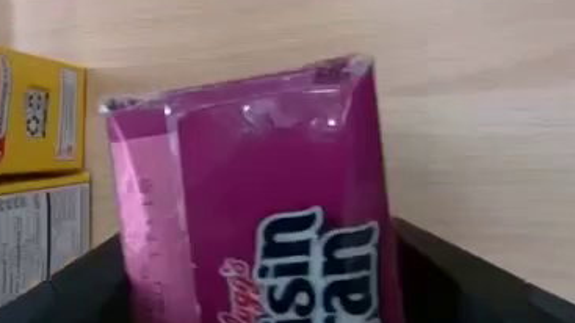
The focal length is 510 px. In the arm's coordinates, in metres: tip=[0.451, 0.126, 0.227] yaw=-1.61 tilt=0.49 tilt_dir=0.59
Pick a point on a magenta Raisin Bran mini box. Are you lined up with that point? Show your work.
Magenta Raisin Bran mini box: pixel (265, 259)
Going straight down, the gripper lands at: (277, 241)
Offset right in the image ≈ 0.007 m (measured in the arm's xy plane; from this camera angle, the point appears left of the landing spot)
Offset up in the image ≈ 0.003 m
Image right, in the arm's axes = (cos(yaw), sin(yaw)) = (cos(-1.61), sin(-1.61)) = (-0.039, -0.999)
Image up, in the arm's axes = (-sin(yaw), cos(yaw)) = (0.999, -0.039)
Move = offset right × image right + offset up × image up = 0.007 × (-0.039, -0.999) + 0.003 × (0.999, -0.039) = (0.003, -0.007) m
New position = tip + move = (0.451, 0.126) + (0.003, -0.007) = (0.454, 0.119) m
Length of the move = √(0.003² + (-0.007)²) = 0.008 m
Lined up (within 0.02 m)? 0.008 < 0.02, so yes
